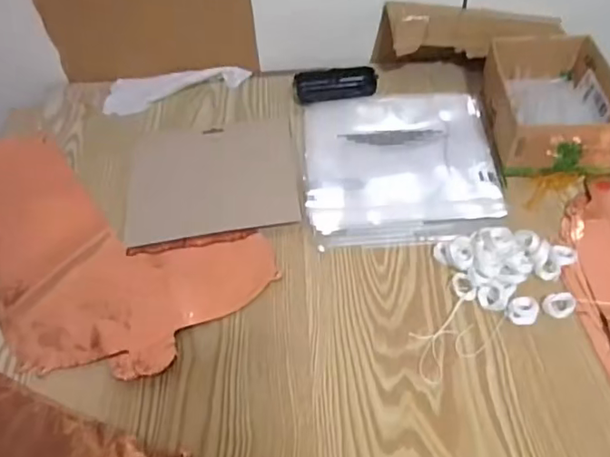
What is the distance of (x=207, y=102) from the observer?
765mm

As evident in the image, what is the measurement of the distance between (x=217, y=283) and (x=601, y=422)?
35.8 cm

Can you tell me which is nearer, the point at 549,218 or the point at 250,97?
the point at 549,218

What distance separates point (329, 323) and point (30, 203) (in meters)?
0.387

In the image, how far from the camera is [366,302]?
525 mm

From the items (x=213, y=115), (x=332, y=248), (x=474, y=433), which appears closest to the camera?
(x=474, y=433)

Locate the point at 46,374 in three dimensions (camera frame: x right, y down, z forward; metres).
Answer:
(-0.236, 0.133, 0.499)

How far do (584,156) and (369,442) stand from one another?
38.1cm

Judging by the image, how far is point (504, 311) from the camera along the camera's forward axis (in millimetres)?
503

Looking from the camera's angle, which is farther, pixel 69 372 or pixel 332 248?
pixel 332 248

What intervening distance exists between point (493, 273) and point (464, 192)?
10.3 cm

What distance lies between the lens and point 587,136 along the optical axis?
1.898ft

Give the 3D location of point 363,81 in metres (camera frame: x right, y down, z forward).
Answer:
(0.078, -0.198, 0.732)

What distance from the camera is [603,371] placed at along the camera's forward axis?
1.510 ft

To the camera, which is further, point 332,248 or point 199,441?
point 332,248

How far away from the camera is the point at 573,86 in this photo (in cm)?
67.8

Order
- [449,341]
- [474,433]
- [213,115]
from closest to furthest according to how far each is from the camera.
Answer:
[474,433] → [449,341] → [213,115]

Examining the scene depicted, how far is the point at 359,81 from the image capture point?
0.733 m

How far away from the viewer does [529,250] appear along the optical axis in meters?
0.530

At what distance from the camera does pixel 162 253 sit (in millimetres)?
589

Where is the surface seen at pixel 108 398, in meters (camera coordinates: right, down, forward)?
(-0.172, 0.149, 0.478)

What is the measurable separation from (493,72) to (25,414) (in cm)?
62.4

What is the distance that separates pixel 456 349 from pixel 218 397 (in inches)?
8.40
